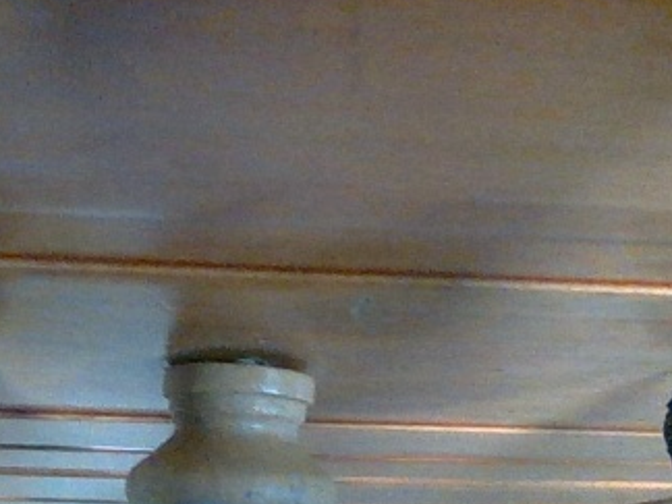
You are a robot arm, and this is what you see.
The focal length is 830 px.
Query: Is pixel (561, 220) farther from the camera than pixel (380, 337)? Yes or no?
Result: no
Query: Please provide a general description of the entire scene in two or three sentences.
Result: The photograph shows a pale, glazed-looking vessel with a rimmed neck near the bottom, set against a brownish, wood-like surface. Several thin reddish-brown lines cross the surface, and part of a dark object is visible at the right edge. The image is somewhat grainy and soft in focus.
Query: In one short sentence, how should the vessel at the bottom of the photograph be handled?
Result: It should be gripped gently and steadily, as it may be fragile.
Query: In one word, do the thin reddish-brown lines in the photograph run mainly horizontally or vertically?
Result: Horizontally.
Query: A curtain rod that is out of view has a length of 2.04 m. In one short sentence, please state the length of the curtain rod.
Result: The curtain rod is 2.04 m long.
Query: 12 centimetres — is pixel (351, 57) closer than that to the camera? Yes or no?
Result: yes
